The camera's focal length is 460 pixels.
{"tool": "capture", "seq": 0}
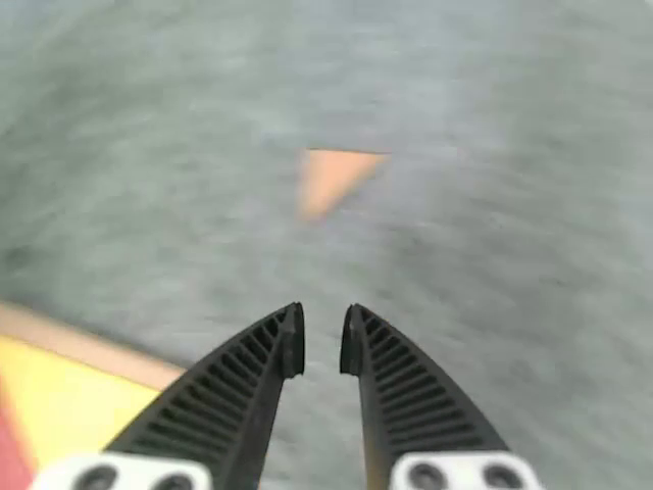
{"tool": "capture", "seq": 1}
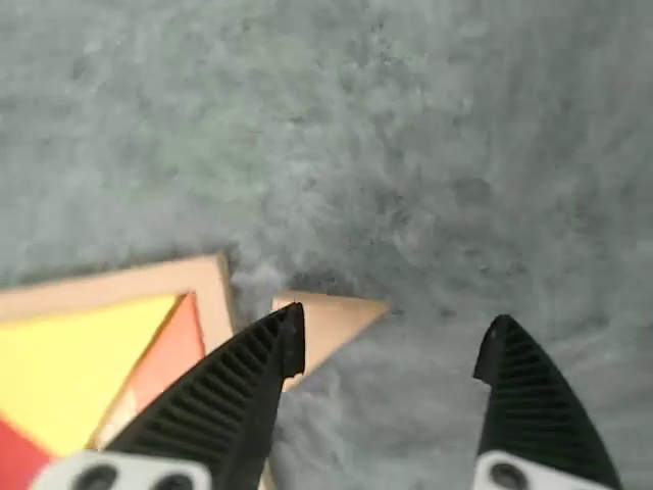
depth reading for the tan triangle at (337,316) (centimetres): 14.7
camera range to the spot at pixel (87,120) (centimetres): 15.7
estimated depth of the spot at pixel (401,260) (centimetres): 14.8
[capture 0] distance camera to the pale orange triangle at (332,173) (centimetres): 21.9
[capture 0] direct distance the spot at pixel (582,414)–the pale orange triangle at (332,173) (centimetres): 17.6
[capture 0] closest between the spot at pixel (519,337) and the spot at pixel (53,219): spot at pixel (53,219)
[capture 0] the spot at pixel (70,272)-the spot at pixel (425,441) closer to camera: spot at pixel (425,441)
